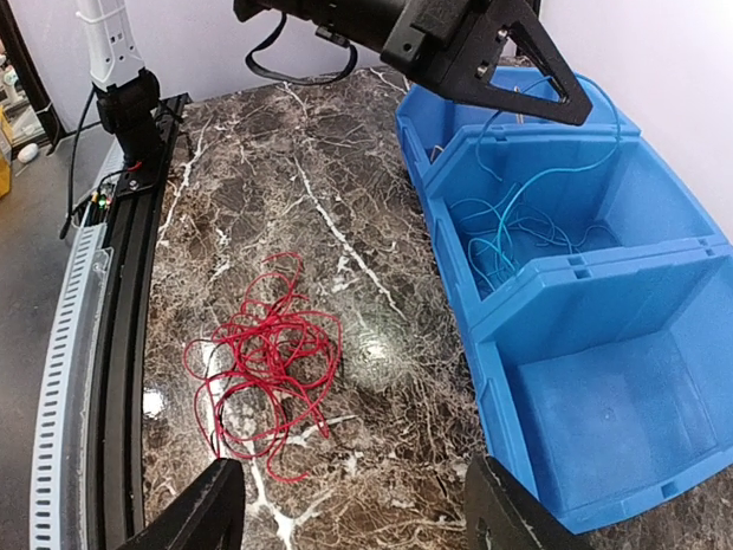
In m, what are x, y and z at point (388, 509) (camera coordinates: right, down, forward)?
(0.016, 0.164, 0.252)

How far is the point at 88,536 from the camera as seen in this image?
223mm

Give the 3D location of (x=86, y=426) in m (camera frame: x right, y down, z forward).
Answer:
(-0.247, 0.135, 0.283)

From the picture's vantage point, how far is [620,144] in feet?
1.102

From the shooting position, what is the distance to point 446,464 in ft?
0.886

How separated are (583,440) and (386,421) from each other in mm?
158

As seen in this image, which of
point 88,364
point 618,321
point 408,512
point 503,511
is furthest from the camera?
point 88,364

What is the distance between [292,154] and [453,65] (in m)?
0.385

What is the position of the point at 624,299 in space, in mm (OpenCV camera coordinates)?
(192, 18, 260)

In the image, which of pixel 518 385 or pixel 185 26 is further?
pixel 185 26

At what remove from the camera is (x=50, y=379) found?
31.0 centimetres

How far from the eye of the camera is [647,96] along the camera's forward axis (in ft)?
1.655

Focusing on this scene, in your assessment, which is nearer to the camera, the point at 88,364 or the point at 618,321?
the point at 618,321

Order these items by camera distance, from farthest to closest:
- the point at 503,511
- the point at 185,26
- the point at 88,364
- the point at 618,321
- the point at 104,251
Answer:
the point at 185,26 > the point at 104,251 > the point at 88,364 > the point at 618,321 > the point at 503,511

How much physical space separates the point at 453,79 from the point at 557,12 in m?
0.728

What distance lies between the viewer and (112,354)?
13.07 inches

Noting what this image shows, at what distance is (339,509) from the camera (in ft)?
0.829

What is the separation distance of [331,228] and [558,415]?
11.19 inches

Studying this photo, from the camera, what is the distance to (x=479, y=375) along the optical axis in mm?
265

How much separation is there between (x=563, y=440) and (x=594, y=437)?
0.028 metres

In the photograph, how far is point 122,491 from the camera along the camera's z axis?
0.253 meters

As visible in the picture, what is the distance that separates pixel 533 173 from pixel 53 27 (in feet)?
2.670

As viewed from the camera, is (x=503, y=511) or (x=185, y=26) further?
(x=185, y=26)
